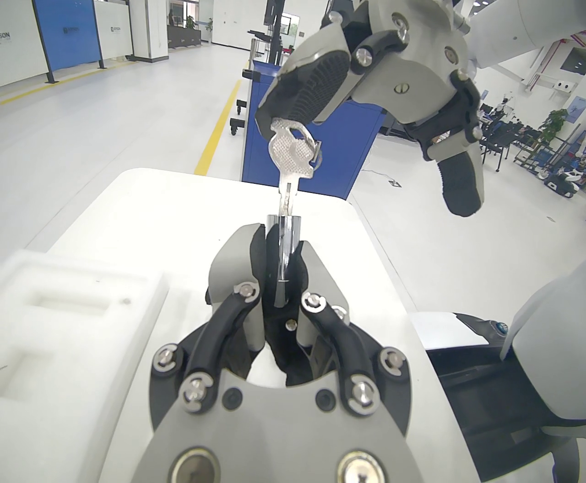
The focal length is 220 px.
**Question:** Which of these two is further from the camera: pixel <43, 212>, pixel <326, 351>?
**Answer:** Between pixel <43, 212> and pixel <326, 351>, the object deeper in the scene is pixel <43, 212>.

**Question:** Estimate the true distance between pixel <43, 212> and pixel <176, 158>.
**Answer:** Measured point to point, pixel <43, 212> and pixel <176, 158> are 100.8 cm apart.

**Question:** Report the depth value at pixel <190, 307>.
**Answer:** The picture puts pixel <190, 307> at a depth of 31.2 cm.

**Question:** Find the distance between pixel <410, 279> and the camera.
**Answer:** The distance between the lens and pixel <410, 279> is 144.4 cm.

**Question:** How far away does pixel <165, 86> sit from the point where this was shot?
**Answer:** Pixel <165, 86> sits 344.4 cm from the camera.

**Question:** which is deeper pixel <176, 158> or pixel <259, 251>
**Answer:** Looking at pixel <176, 158> and pixel <259, 251>, the one further back is pixel <176, 158>.

